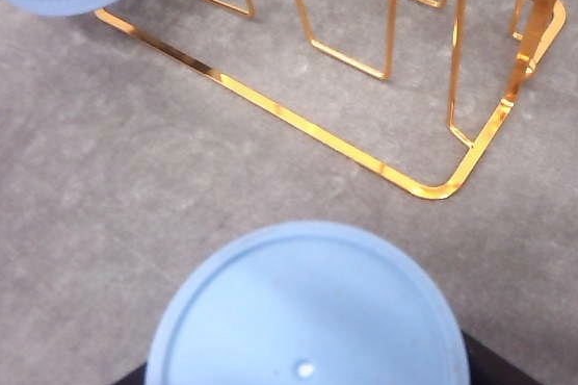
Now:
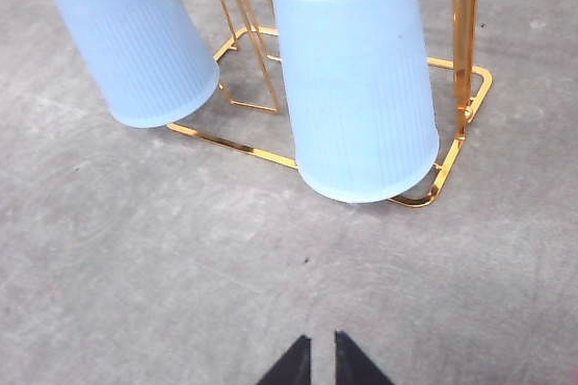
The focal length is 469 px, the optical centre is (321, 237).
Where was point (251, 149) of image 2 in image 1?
[206, 68]
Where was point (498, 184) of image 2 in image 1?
[549, 184]
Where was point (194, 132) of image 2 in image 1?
[131, 29]
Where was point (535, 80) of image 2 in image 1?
out of view
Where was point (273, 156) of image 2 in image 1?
[237, 85]
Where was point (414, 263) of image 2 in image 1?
hidden
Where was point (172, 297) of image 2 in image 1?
[66, 277]
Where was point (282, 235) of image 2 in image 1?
[232, 210]
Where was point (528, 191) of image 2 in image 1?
out of view
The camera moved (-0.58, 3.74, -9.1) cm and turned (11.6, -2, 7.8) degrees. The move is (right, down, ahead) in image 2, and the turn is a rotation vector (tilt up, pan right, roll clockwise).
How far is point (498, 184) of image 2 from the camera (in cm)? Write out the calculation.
Same point in image 1: (549, 184)
Lens distortion: small
With the camera's turn undone = (549, 184) rotated by (-11.6, 2, -7.8) degrees = (564, 247)
Shift in x = 564 − 498 = 66 px
Pixels from centre = 564 − 321 = 243 px
Depth = (focal length × move right − pixels from centre × move ahead) ÷ shift = (469 × (-0.58) − 243 × (-9.1)) ÷ 66 = (-272.02 − (-2211.3)) ÷ 66 = 1939.28 ÷ 66 = 29.4 cm
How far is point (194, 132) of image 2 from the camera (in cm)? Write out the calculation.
Same point in image 1: (131, 29)
Lens distortion: small
With the camera's turn undone = (131, 29) rotated by (-11.6, 2, -7.8) degrees = (142, 160)
Shift in x = 142 − 194 = -52 px
Pixels from centre = 142 − 321 = -179 px
Depth = (focal length × move right − pixels from centre × move ahead) ÷ shift = (469 × (-0.58) − (-179) × (-9.1)) ÷ (-52) = (-272.02 − 1628.9) ÷ (-52) = -1900.92 ÷ (-52) = 36.6 cm
